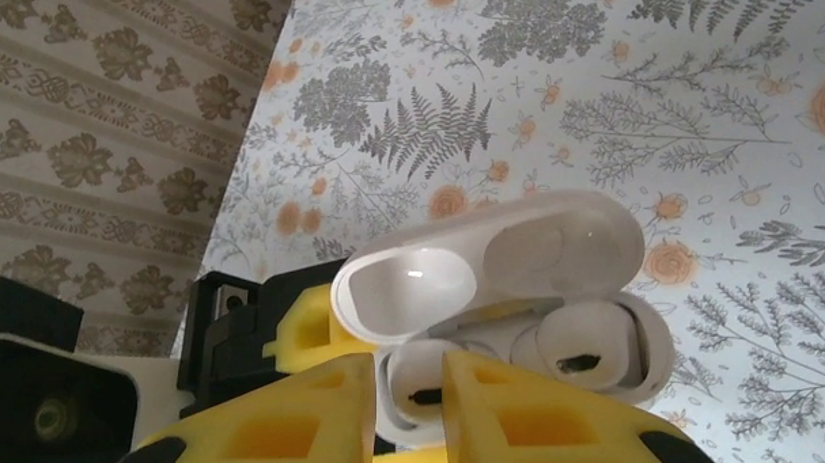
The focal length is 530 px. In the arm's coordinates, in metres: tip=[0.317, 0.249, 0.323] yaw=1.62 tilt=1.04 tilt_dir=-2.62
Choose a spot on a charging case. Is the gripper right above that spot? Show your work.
Charging case: pixel (544, 251)
Where the gripper would land: (443, 378)
Error right in the image ≈ 0.023 m
Error up in the image ≈ 0.021 m
Image right, in the arm's axes = (cos(yaw), sin(yaw)) = (cos(1.62), sin(1.62)) = (-0.049, 0.999)
Image up, in the arm's axes = (-sin(yaw), cos(yaw)) = (-0.999, -0.049)
Move = error right · image right + error up · image up = 0.023 · (-0.049, 0.999) + 0.021 · (-0.999, -0.049) = (-0.022, 0.022) m
Target = tip + move = (0.317, 0.249) + (-0.022, 0.022) = (0.295, 0.271) m
Distance to move = √((-0.022)² + 0.022²) = 0.031 m
Lined up (within 0.02 m)? 0.031 ≥ 0.02, so no
